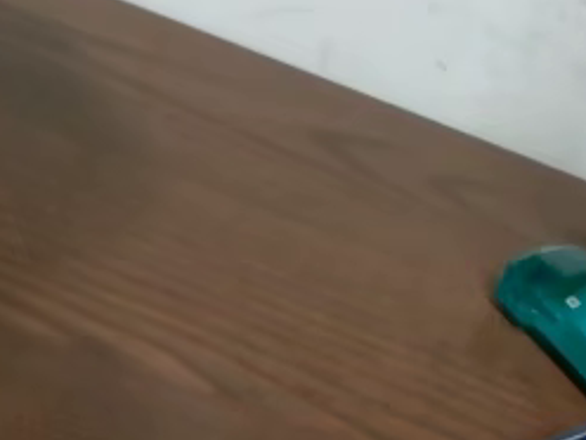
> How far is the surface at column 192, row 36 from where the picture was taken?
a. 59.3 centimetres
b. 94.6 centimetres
a.
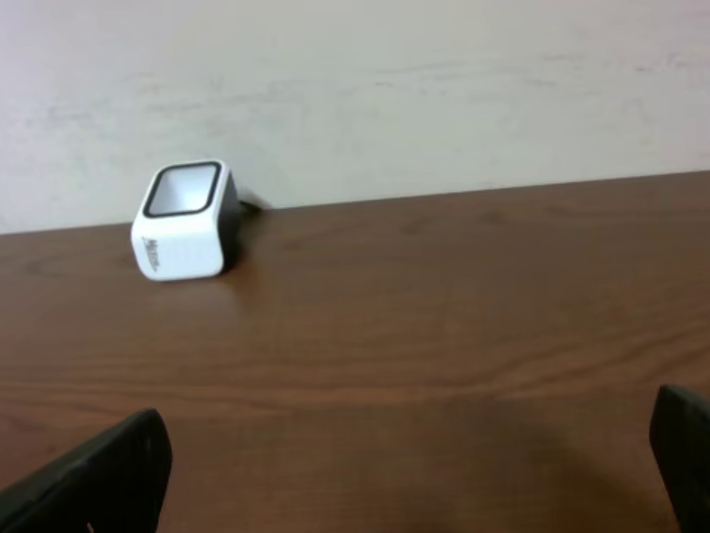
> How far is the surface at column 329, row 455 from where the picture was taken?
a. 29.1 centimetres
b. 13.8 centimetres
a.
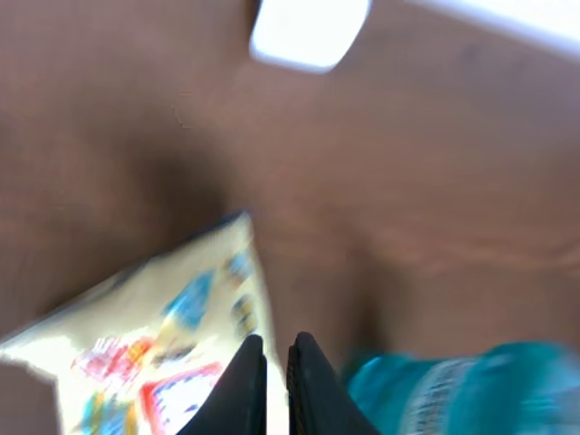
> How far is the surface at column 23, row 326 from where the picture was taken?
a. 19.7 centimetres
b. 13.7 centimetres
a.
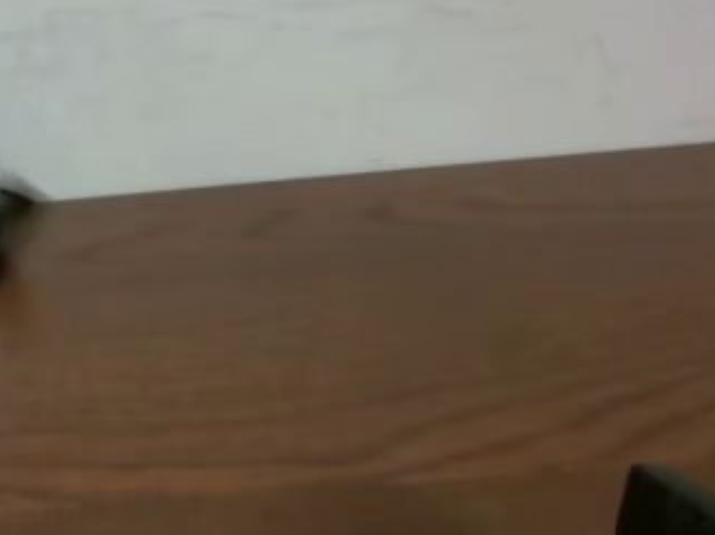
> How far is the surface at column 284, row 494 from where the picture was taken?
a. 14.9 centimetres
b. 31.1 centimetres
b.
